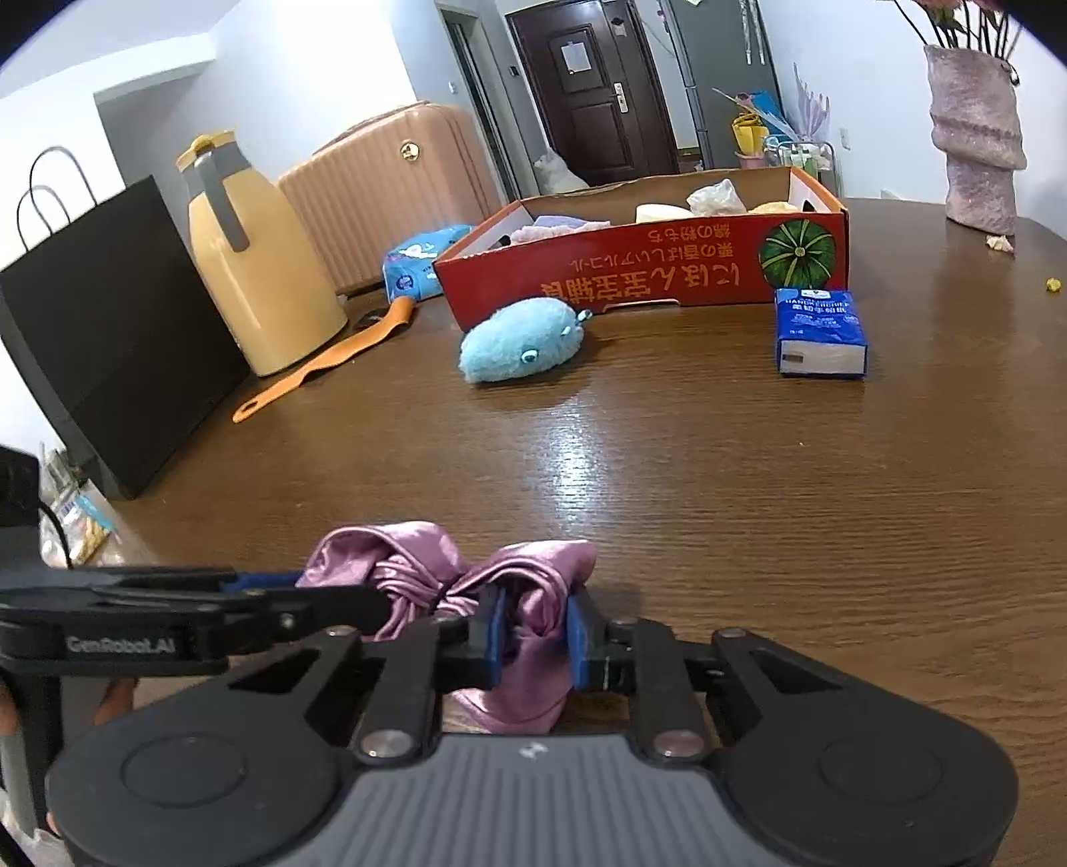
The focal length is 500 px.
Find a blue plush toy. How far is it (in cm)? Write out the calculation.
Position in the image: (524, 339)
Edge pixels: (459, 355), (583, 322)
Apparent size = sqrt((583 - 459)^2 + (355 - 322)^2) = 128 px
Real size: about 8.7 cm
Depth = focal length * real size / apparent size = 500 * 8.7 / 128 = 34.0 cm
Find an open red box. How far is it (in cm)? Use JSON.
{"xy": [641, 266], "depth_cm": 32.9}
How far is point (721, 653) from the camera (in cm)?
8.0
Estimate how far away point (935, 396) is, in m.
0.203
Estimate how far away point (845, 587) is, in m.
0.153
